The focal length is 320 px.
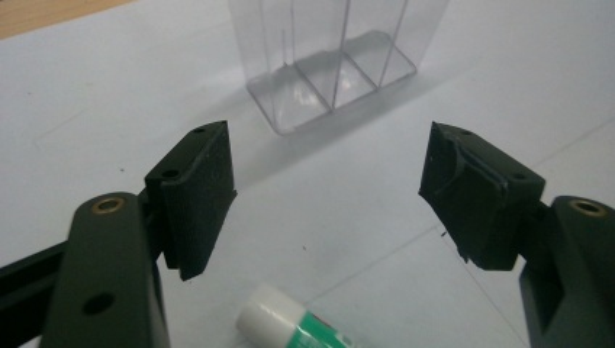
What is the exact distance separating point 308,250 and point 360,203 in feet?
0.142

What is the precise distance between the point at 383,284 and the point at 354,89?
13.4 centimetres

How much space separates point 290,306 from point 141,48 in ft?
0.770

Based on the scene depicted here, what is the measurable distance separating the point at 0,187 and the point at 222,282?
0.153m

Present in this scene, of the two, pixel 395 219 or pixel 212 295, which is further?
pixel 395 219

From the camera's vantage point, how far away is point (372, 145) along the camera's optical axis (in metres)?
0.214

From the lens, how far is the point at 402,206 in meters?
0.193

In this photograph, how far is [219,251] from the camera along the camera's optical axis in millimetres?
178

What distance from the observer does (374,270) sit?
0.175 m

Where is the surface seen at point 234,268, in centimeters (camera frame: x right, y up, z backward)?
(-4.1, -5.2, -17.3)

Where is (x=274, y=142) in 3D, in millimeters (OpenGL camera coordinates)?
(-22, 21, -214)

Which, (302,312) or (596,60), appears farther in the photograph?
(596,60)

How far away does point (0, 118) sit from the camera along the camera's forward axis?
0.716 ft

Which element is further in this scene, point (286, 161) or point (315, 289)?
point (286, 161)

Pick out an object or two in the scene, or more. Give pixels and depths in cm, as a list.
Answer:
- box (337,61): 19.3 cm
- tube (290,324): 13.9 cm

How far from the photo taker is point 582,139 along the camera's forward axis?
0.717 feet

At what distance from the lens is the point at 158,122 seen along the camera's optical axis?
22.0 centimetres

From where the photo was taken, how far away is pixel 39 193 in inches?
7.55
